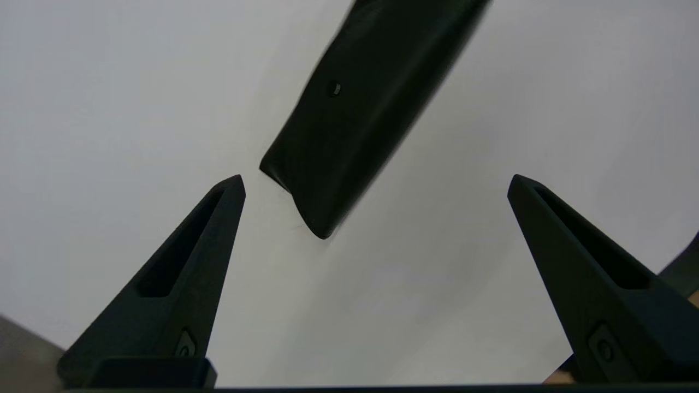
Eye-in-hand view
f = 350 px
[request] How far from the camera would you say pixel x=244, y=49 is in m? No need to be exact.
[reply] I'd estimate 0.24 m.
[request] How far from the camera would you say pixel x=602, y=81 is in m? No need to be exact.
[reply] I'd estimate 0.21 m.
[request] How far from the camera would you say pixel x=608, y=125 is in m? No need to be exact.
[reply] I'd estimate 0.22 m.
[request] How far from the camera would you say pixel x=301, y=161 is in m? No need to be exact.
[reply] I'd estimate 0.23 m.
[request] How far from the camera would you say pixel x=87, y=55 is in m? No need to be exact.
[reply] I'd estimate 0.26 m.
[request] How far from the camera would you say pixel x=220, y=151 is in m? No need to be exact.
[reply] I'd estimate 0.26 m.
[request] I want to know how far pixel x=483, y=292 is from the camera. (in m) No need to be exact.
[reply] Close to 0.27 m.
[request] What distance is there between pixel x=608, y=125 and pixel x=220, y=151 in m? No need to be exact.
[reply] Looks like 0.27 m.
